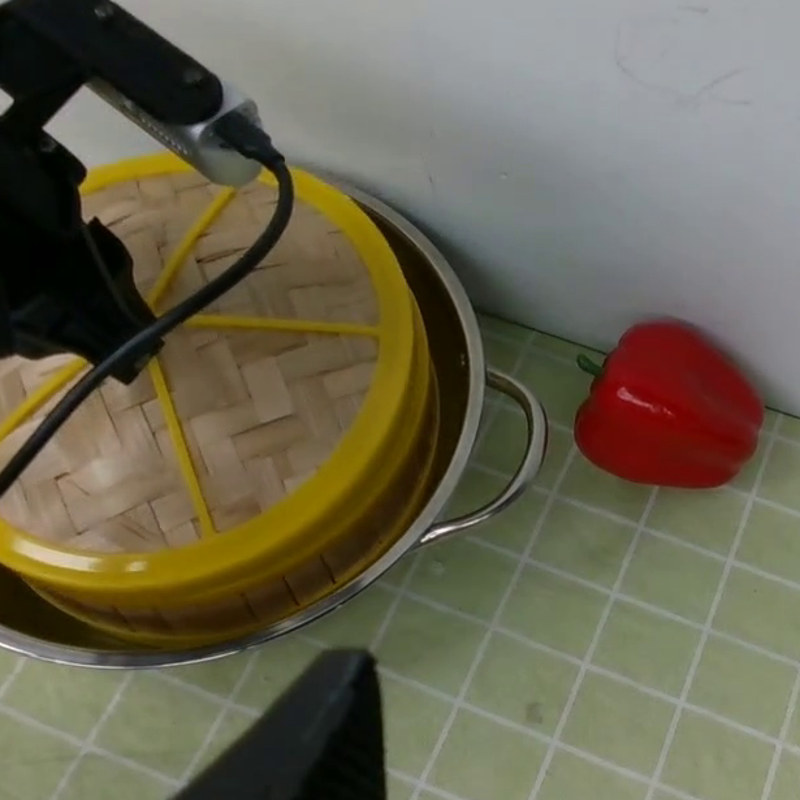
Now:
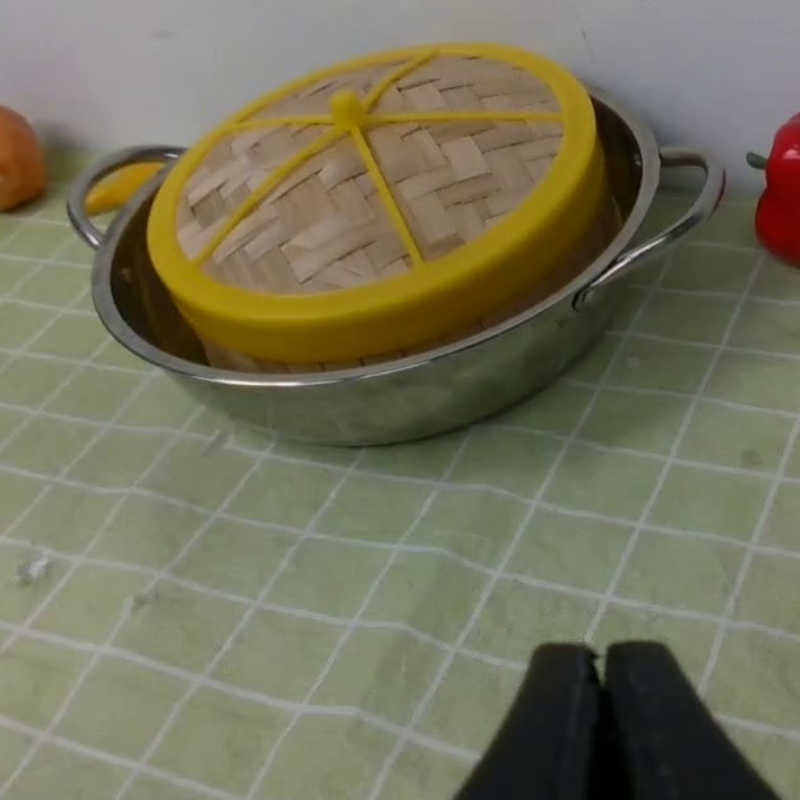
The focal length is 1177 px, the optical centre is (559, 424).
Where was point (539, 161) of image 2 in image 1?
[348, 401]
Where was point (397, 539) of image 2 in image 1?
[182, 768]
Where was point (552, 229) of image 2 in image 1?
[367, 488]
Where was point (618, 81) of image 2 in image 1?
[454, 224]
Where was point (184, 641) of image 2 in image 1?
out of view
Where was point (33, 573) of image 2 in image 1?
out of view
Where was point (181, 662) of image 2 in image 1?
out of view
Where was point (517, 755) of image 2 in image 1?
on the gripper
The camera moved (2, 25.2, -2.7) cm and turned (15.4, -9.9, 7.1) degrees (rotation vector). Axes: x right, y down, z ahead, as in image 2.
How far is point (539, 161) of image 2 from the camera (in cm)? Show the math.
Same point in image 1: (348, 401)
Lens distortion: small
Corrected for the turn = (348, 401) rotated by (-15.4, 9.9, -7.1) degrees = (569, 736)
Parallax in y = 736 - 161 = 575 px
Pixels from centre = 736 - 424 = 312 px
Depth = (focal length * move down - pixels from centre * move ahead) / parallax = (1177 * 25.2 - 312 * (-2.7)) / 575 = (29660.4 - (-842.4)) / 575 = 30502.8 / 575 = 53.0 cm
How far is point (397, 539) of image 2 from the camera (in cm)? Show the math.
Same point in image 1: (182, 768)
Lens distortion: small
Corrected for the turn = (182, 768) rotated by (-15.4, 9.9, -7.1) degrees = (433, 1166)
Parallax in y = 1166 - 539 = 627 px
Pixels from centre = 1166 - 424 = 742 px
Depth = (focal length * move down - pixels from centre * move ahead) / parallax = (1177 * 25.2 - 742 * (-2.7)) / 627 = (29660.4 - (-2003.4)) / 627 = 31663.8 / 627 = 50.5 cm
